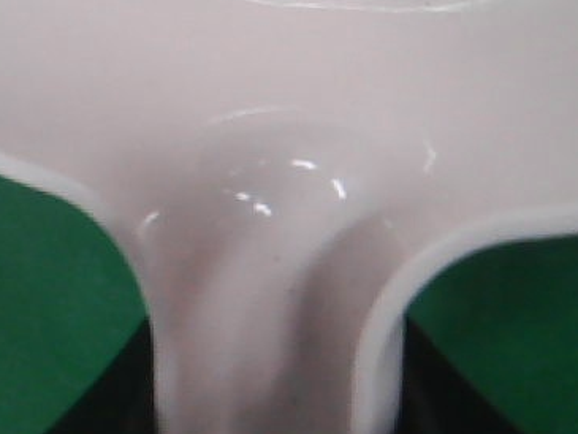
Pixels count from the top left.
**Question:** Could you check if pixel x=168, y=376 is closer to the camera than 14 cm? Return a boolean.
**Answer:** True

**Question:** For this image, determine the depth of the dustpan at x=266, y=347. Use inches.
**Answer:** 4.1 in

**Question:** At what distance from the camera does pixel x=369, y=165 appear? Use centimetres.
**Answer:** 11.4 cm

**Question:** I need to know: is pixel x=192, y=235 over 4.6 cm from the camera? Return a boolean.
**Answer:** True

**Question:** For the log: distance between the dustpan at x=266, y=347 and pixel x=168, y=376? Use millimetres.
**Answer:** 13 mm

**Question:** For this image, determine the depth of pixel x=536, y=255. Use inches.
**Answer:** 6.2 in

